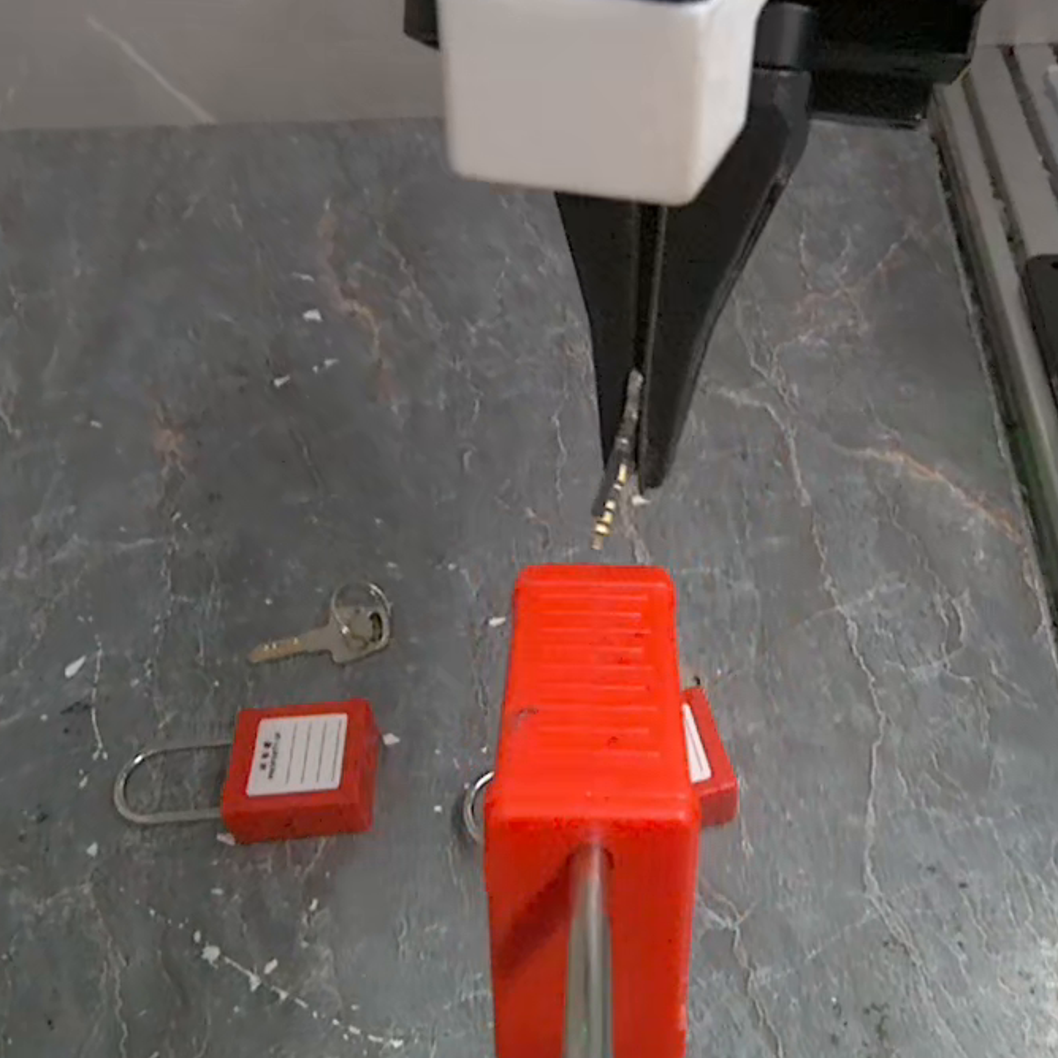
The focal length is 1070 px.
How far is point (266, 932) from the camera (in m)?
0.335
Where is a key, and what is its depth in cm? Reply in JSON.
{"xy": [353, 635], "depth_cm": 40.5}
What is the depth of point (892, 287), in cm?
51.6
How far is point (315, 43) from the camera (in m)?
0.689
